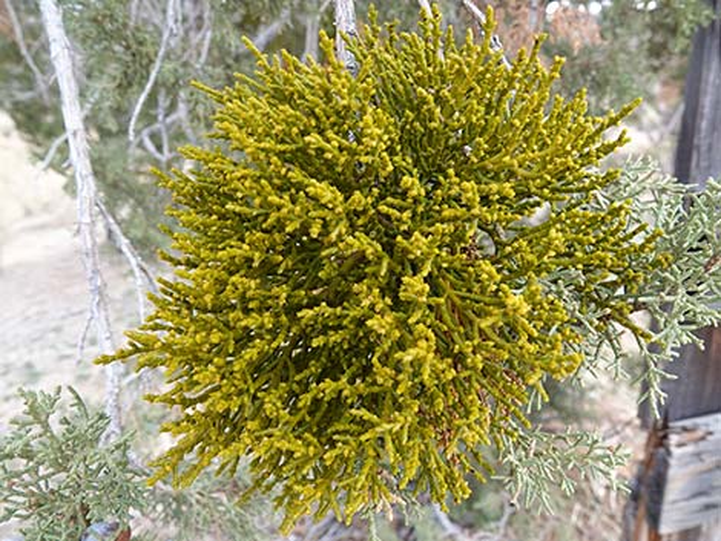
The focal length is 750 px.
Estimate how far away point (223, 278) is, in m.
0.333
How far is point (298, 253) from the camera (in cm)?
34.8
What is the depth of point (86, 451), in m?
0.432
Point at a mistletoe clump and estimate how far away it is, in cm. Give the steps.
Position in the image: (382, 268)
Edges: (161, 475), (580, 94)
Size in the image = √((580 − 161)² + (475 − 94)²) = 566 px
True size ≈ 26.0 cm
Distance from the camera = focal length × true size / size in the image = 750 × 26.0 / 566 = 34.5 cm
